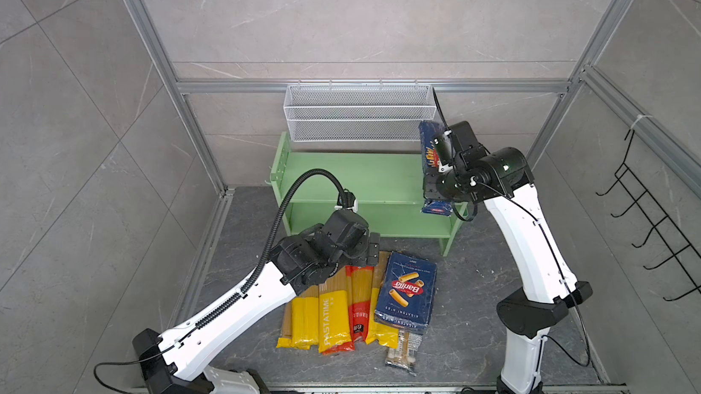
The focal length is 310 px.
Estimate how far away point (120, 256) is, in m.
0.747
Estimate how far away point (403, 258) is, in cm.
92.0
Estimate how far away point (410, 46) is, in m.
0.857
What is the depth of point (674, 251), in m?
0.655
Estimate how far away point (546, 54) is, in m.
0.880
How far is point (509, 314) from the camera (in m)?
0.534
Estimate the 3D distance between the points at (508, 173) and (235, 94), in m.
0.847
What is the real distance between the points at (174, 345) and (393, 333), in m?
0.568
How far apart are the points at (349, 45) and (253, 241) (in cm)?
68.7
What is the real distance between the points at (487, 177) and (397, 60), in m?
0.579
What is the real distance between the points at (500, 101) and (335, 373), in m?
0.949
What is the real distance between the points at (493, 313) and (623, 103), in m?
0.630
